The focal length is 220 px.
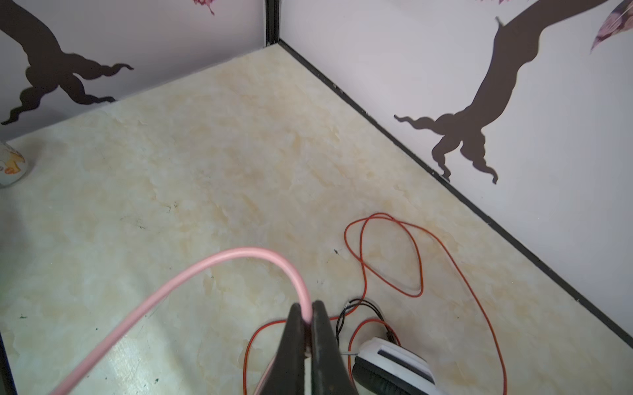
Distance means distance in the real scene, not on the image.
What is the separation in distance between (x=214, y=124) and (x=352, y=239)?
1.225 ft

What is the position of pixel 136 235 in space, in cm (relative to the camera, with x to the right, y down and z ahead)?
(-27.7, 7.4, 36.1)

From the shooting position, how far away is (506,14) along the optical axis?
0.34 metres

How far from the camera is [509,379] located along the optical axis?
0.34 meters

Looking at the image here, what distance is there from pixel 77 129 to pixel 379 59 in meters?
0.65

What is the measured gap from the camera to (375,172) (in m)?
0.49

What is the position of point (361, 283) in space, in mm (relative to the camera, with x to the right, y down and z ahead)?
(91, 153, 374)

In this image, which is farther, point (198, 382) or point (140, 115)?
point (140, 115)

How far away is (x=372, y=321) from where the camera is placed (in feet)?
1.13

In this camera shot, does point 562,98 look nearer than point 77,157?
Yes

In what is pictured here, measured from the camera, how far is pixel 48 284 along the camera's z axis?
31.5cm

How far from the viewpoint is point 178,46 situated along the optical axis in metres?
0.56

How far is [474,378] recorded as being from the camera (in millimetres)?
331

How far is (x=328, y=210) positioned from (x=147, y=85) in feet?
1.81

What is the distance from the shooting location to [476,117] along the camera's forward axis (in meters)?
0.44

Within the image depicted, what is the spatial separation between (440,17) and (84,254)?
0.70 metres
